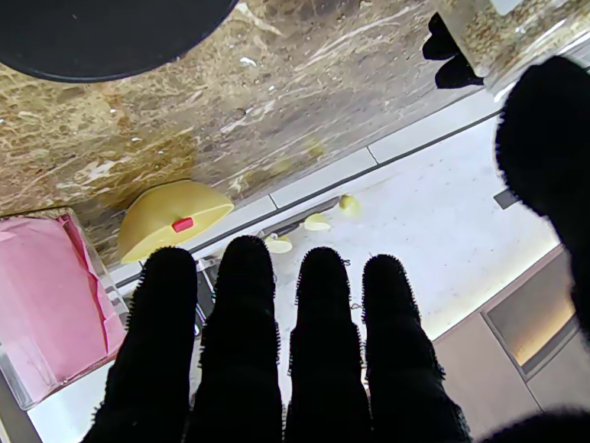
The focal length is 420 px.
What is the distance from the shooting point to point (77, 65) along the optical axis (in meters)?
0.149

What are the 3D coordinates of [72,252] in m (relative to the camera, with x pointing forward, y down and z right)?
(0.283, 0.020, -0.142)

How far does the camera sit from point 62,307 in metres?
0.260

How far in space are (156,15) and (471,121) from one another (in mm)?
864

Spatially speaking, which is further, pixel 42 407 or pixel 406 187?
pixel 406 187

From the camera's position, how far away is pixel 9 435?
603 millimetres

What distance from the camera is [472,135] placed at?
0.887 metres

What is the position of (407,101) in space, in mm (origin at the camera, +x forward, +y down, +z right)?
(523, -154, 145)

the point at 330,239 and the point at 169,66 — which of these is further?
the point at 330,239

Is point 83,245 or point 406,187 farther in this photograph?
point 406,187

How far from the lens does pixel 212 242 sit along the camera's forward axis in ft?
2.306

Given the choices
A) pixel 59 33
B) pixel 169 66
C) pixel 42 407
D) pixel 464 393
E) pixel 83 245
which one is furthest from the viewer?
pixel 464 393

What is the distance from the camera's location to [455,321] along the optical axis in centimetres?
75.7

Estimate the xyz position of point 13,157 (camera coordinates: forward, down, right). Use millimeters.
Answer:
(208, -30, -131)

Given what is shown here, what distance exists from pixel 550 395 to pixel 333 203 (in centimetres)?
55.5

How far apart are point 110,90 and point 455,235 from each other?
74.1cm

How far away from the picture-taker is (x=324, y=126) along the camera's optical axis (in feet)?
1.428

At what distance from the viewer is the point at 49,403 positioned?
244 millimetres

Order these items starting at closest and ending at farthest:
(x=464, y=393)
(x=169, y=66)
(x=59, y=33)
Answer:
(x=59, y=33)
(x=169, y=66)
(x=464, y=393)

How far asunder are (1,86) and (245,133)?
0.188 meters

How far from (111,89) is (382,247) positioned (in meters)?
0.641

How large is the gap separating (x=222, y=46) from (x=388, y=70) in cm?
20.7

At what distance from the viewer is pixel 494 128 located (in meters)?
0.903
